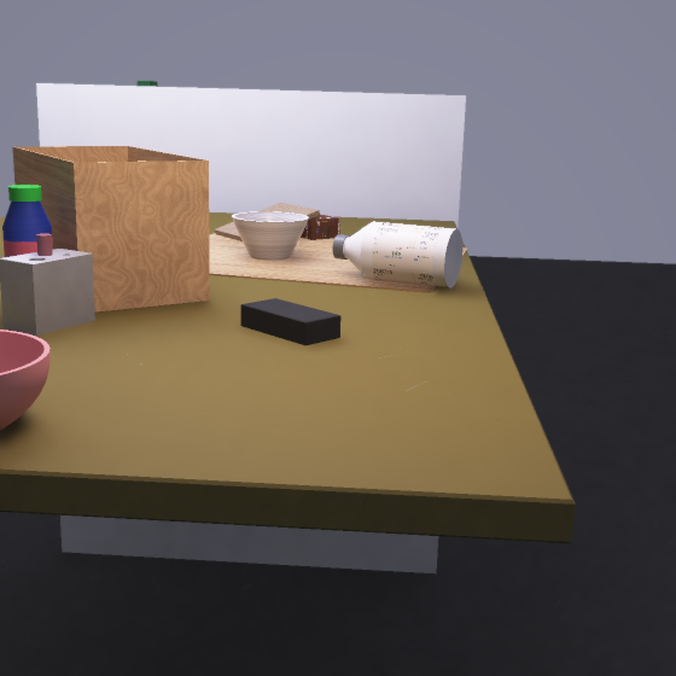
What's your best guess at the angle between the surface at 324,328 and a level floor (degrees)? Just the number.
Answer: 90
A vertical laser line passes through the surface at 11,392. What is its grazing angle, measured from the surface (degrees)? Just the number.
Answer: 12
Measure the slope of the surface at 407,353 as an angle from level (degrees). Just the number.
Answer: 0
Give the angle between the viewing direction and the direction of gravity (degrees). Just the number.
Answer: 75
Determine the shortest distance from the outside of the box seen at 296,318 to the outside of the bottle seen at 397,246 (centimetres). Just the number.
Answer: 20
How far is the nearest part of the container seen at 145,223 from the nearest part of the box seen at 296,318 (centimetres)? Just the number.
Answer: 10
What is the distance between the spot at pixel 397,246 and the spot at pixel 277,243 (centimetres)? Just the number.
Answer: 21
